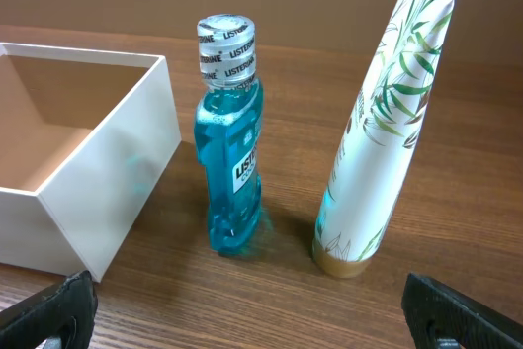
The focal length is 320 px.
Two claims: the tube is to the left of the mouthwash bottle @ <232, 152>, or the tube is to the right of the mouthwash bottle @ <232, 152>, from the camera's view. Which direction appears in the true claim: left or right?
Right
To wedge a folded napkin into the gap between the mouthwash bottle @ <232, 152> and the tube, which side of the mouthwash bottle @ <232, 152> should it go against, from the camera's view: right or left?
Right
